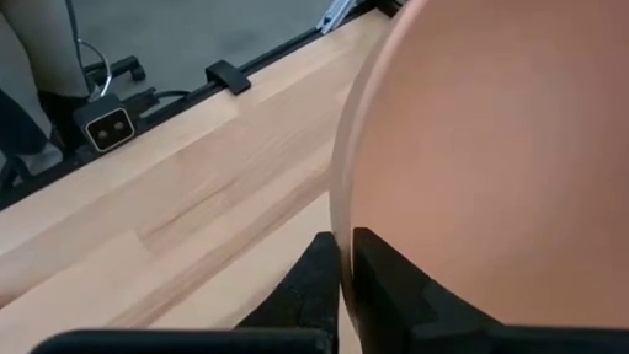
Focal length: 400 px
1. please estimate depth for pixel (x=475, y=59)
~5.0 in
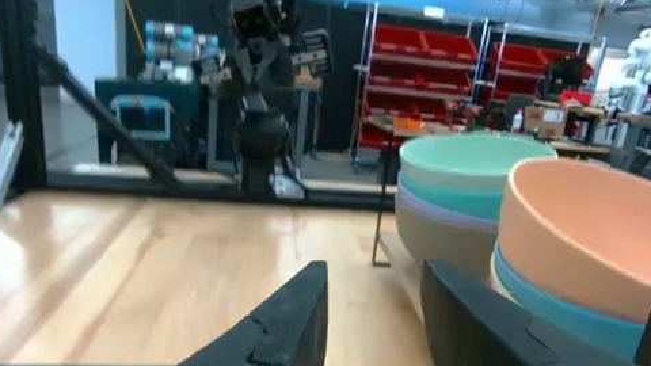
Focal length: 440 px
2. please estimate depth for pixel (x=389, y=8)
~179.0 in
